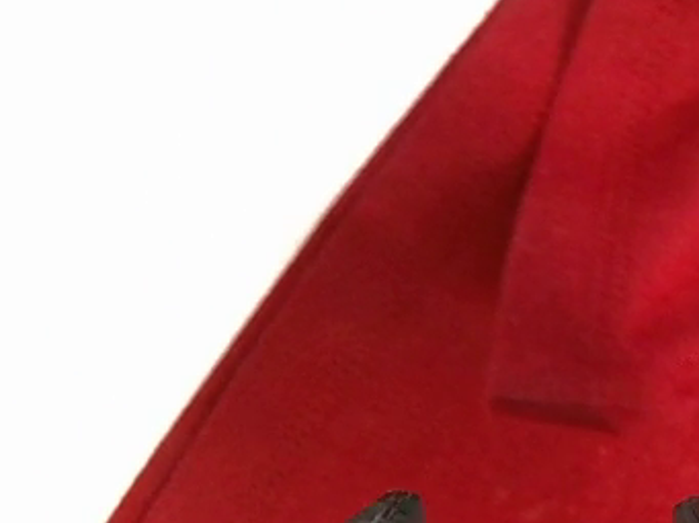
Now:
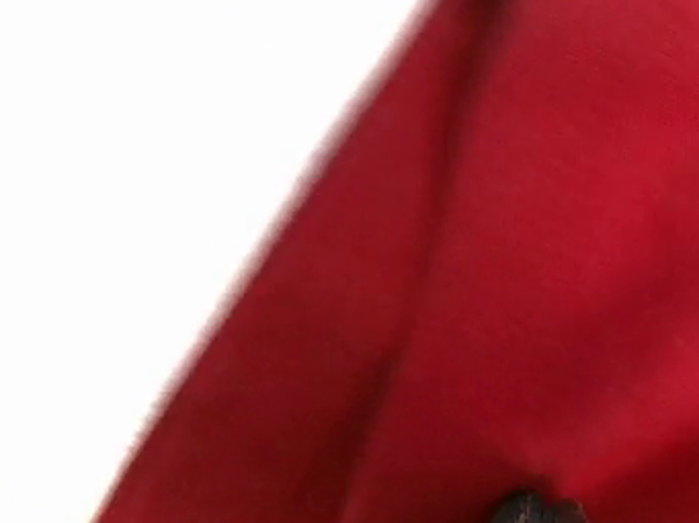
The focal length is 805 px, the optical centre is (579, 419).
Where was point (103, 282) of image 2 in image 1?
[337, 78]
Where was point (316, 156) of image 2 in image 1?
[486, 11]
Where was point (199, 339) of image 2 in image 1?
[392, 131]
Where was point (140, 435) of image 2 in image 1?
[341, 198]
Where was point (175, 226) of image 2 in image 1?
[389, 46]
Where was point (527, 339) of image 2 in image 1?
[614, 159]
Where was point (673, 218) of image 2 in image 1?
out of view
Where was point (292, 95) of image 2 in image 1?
out of view
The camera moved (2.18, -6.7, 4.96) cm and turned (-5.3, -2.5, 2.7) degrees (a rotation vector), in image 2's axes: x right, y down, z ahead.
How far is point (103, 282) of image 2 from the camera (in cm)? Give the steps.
Same point in image 1: (337, 78)
Lens distortion: small
With the camera's turn undone = (337, 78) rotated by (5.3, 2.5, -2.7) degrees = (347, 3)
Parallax in y = 3 − 282 = -279 px
Pixels from centre = 3 − 419 = -416 px
Depth = (focal length × move down − pixels from centre × move ahead) ÷ parallax = (805 × (-6.7) − (-416) × 4.96) ÷ (-279) = (-5393.5 − (-2063.36)) ÷ (-279) = -3330.14 ÷ (-279) = 11.9 cm
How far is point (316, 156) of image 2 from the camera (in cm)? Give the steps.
Same point in image 1: (486, 11)
Lens distortion: small
With the camera's turn undone = (486, 11) rotated by (5.3, 2.5, -2.7) degrees = (496, -81)
Parallax in y = -81 − 156 = -237 px
Pixels from centre = -81 − 419 = -500 px
Depth = (focal length × move down − pixels from centre × move ahead) ÷ parallax = (805 × (-6.7) − (-500) × 4.96) ÷ (-237) = (-5393.5 − (-2480)) ÷ (-237) = -2913.5 ÷ (-237) = 12.3 cm
